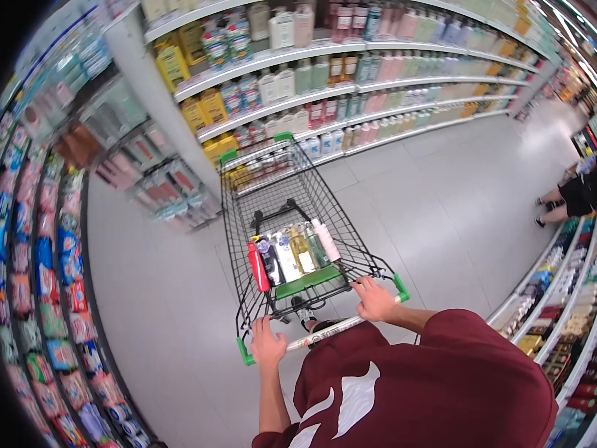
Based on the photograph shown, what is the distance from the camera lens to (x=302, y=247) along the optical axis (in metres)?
1.013

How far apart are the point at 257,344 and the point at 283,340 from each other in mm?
73

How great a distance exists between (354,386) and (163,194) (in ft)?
4.064

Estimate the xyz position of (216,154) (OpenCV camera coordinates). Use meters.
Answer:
(-0.468, -0.391, 1.195)

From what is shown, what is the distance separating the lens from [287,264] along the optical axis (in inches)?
38.75

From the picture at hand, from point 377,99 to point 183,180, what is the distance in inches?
51.19

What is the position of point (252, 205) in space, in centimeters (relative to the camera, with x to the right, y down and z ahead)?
(-25.1, -9.8, 121.7)

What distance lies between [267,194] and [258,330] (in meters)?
0.795

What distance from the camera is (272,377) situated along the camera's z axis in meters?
0.469

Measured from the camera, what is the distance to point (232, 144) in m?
1.218

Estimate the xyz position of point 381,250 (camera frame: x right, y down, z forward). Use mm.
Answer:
(666, 217, 1748)

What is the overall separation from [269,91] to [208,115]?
1.011 ft

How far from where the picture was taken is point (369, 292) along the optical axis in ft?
1.955

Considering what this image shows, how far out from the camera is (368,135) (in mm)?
1596

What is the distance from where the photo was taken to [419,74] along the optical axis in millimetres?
1118

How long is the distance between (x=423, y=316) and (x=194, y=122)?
1.150 metres

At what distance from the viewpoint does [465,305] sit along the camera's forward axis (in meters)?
1.546

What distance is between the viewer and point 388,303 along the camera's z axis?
22.04 inches
